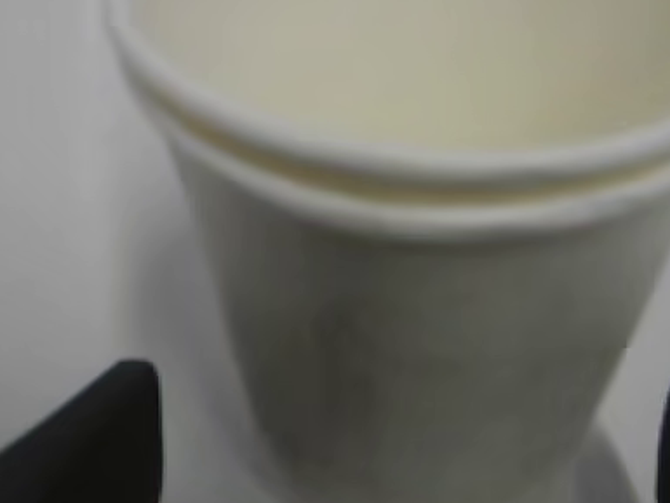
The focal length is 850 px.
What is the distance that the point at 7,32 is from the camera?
22.9cm

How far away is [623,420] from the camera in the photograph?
5.61 inches

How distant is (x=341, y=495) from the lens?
123 millimetres

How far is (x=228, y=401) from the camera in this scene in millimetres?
146

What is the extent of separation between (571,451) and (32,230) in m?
0.110

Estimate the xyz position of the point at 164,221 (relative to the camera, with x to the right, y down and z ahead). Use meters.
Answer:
(-0.034, -0.006, 0.177)

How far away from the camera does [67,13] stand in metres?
0.237

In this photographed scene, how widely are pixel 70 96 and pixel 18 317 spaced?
70 mm

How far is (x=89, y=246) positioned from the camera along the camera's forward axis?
0.172 meters

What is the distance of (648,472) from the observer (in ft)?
0.445

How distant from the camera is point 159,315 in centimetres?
15.9

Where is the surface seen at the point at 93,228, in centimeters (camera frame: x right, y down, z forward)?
(-4.8, -0.5, 17.5)

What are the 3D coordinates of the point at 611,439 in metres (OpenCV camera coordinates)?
(0.045, 0.031, 0.140)

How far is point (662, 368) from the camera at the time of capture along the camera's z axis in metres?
0.150
